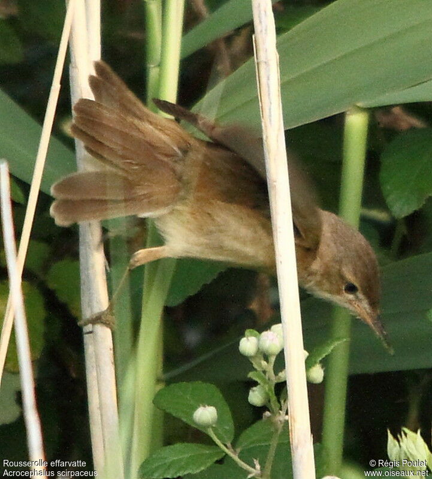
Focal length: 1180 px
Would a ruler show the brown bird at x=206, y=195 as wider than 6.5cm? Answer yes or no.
No.
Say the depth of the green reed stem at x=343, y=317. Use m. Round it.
0.32m.
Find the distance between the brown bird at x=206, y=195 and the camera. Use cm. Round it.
35cm.
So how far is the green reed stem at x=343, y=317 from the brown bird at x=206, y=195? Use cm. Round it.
6cm.
